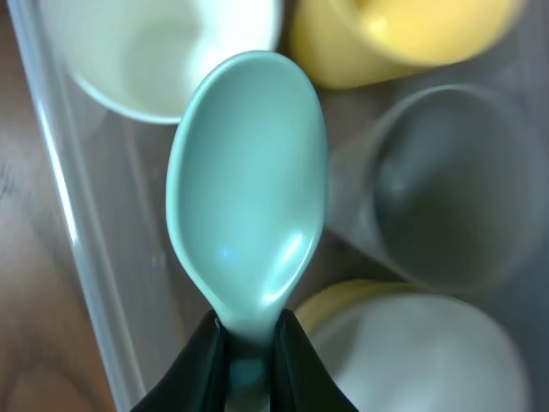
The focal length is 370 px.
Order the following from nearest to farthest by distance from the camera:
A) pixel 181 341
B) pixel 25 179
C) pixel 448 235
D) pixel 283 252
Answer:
pixel 283 252
pixel 25 179
pixel 181 341
pixel 448 235

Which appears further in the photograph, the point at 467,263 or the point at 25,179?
the point at 467,263

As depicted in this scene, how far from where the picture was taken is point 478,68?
9.45 inches

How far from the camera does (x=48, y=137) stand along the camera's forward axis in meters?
0.187

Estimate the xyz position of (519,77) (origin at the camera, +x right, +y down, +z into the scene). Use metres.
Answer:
(0.156, -0.082, 0.248)

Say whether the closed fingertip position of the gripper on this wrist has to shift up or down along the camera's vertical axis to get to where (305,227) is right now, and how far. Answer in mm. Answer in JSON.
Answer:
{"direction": "up", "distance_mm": 30}

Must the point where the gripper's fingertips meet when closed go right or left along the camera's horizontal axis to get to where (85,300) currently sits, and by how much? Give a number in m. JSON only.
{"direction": "left", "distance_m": 0.098}

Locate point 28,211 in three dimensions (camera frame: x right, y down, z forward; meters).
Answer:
(-0.132, 0.003, 0.188)

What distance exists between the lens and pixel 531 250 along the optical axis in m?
0.261

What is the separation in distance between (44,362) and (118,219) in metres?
0.091

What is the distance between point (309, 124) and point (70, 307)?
0.600 feet

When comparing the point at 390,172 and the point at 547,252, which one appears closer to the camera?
the point at 390,172

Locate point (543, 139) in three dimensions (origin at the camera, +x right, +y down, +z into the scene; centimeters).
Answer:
(17.6, -4.4, 25.6)

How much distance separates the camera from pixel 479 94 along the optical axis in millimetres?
242

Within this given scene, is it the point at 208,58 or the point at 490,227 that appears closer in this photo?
the point at 208,58

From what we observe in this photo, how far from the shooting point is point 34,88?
0.184 m

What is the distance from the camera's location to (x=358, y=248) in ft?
0.758

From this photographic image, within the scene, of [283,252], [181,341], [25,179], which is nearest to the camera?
[283,252]

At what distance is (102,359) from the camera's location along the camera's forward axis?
0.668 ft

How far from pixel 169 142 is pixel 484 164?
0.647 feet

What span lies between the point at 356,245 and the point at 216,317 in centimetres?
15.9

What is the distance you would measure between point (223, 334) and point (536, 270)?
0.864 feet

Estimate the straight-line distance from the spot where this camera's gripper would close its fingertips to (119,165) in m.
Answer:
0.140

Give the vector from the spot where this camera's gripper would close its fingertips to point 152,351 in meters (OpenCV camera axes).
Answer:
(-0.063, 0.050, 0.115)

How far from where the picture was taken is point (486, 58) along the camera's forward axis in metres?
0.241

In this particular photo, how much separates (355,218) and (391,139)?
5.2 cm

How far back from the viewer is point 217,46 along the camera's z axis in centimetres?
18.8
